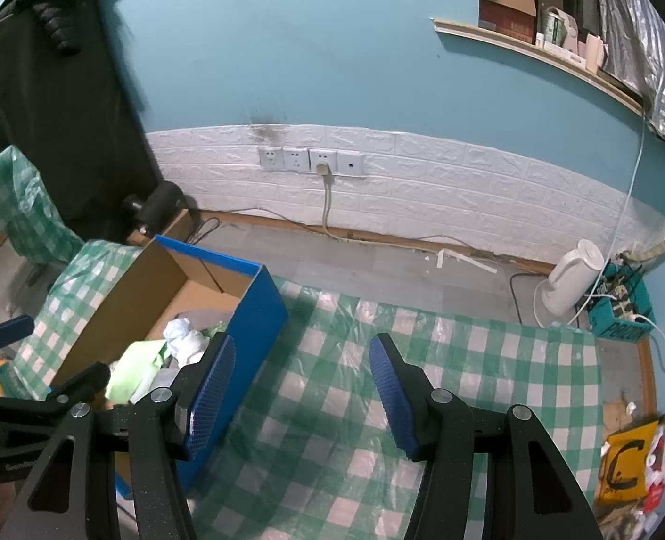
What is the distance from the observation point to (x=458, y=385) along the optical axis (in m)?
0.353

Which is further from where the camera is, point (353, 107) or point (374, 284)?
point (374, 284)

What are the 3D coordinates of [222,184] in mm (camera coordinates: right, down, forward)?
(-404, -320, 989)

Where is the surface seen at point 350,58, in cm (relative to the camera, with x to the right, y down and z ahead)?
(5.8, -50.8, 56.5)

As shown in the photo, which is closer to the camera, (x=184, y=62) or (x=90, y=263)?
(x=90, y=263)

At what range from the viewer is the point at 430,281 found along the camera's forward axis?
90.7 cm

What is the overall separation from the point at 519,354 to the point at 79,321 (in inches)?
31.66

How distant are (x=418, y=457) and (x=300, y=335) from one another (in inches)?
13.31

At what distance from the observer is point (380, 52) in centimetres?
53.7

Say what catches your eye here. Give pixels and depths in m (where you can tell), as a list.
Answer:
- tablecloth (457, 362): 0.370 m
- white kettle (569, 278)
- power strip (620, 311)
- box (258, 320): 0.326 m

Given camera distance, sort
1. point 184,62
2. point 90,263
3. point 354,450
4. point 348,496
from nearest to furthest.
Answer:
point 348,496 < point 354,450 < point 90,263 < point 184,62

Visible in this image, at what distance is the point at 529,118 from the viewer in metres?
0.543

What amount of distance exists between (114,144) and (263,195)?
59.3 cm

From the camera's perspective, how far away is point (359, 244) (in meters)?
1.012

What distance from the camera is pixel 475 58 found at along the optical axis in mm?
480

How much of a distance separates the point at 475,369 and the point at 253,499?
13.28 inches

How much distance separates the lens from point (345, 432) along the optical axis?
1.057 feet

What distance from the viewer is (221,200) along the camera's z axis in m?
1.059
